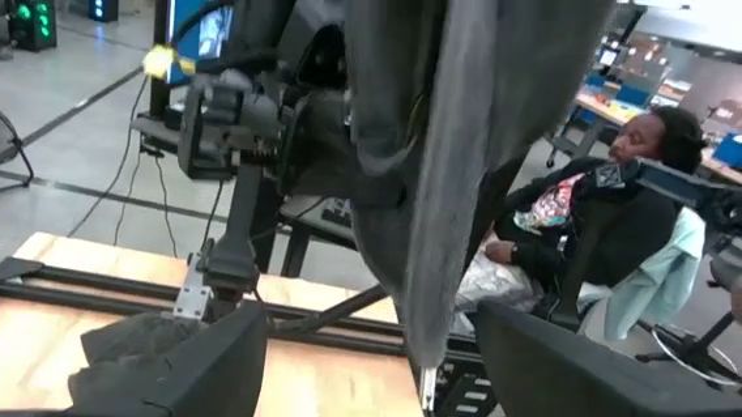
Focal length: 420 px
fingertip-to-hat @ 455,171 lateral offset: Right by 0.026 meters.
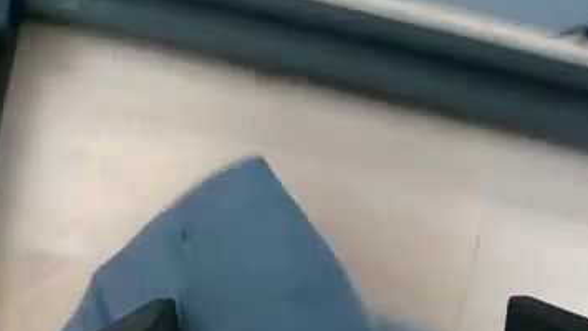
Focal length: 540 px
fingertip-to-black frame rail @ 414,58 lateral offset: Right by 0.022 meters.
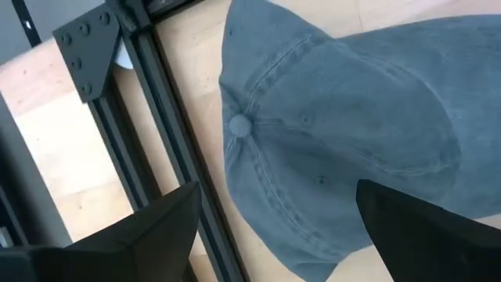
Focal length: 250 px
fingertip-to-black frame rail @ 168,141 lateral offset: Left by 0.075 meters.
